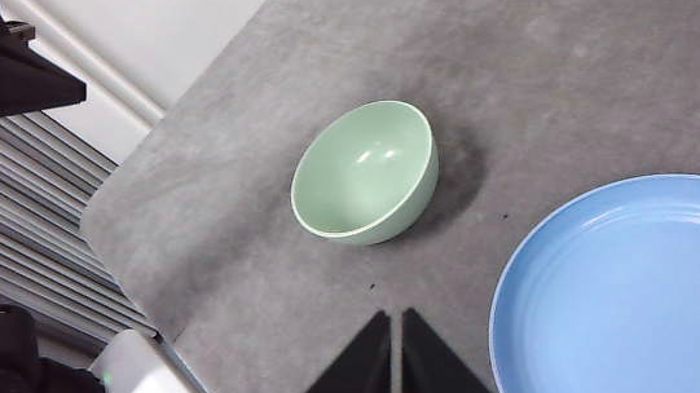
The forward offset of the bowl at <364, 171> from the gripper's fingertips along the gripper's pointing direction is 0.424 metres.
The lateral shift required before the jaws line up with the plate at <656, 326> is 0.159 metres to the right.
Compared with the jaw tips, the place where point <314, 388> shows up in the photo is lower.
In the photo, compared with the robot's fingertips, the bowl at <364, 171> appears higher.
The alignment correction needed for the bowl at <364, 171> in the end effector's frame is 0.028 metres to the left and 0.114 metres down.
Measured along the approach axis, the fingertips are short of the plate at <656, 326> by 0.196 metres.
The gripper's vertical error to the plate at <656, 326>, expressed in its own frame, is 0.133 metres down.
